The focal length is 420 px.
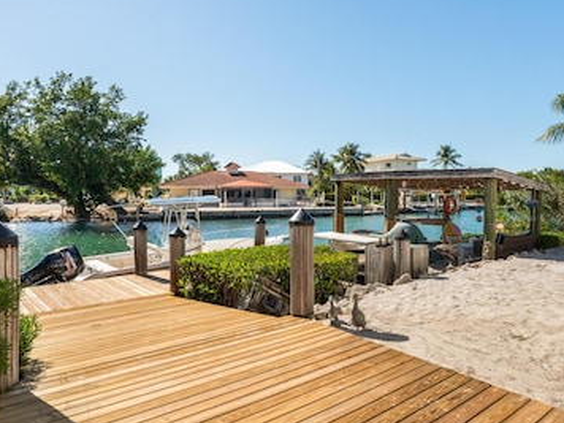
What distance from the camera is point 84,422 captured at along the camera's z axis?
2.89m

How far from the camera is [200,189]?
155ft

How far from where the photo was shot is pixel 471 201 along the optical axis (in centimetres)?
5145

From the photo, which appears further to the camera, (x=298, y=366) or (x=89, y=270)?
(x=89, y=270)

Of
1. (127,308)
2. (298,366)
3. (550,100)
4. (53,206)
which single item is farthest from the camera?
(53,206)

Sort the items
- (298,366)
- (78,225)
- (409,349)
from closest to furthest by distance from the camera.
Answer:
(298,366)
(409,349)
(78,225)

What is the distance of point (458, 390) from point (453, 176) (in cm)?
905

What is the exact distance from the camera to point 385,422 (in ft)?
9.21

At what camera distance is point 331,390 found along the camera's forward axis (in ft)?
10.8

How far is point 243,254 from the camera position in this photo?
295 inches

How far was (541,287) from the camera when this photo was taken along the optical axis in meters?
7.98

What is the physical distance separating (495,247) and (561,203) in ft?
21.2

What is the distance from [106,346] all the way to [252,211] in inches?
1413

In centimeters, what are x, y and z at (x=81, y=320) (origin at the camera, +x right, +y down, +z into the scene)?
(-243, 133, 551)

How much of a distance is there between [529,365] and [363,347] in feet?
5.65

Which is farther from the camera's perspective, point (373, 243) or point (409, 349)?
point (373, 243)

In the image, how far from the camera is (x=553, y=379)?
12.7 feet

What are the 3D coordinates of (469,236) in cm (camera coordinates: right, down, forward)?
(645, 85, 1413)

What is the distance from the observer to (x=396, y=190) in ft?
44.3

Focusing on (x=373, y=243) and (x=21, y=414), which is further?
(x=373, y=243)

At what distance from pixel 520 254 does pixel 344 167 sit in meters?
43.8

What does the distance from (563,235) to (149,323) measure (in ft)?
49.4

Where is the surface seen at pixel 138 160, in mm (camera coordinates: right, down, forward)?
(-12168, -4442, 37366)
